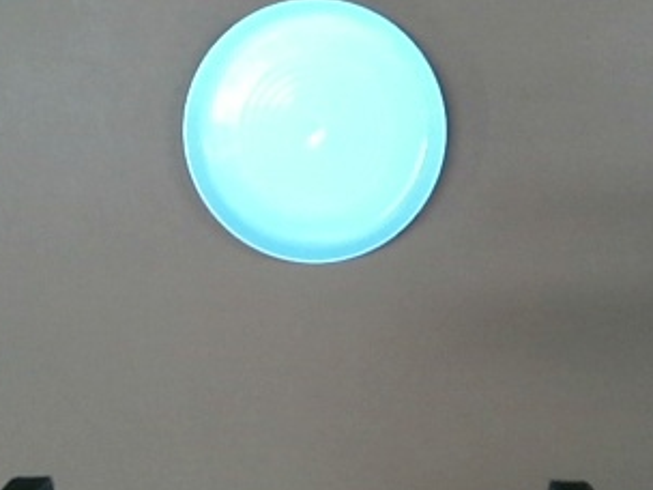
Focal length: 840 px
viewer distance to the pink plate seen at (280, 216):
no pink plate visible
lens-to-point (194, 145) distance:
59.6 centimetres
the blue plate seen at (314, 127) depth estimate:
59.5 centimetres
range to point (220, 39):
59.9 centimetres
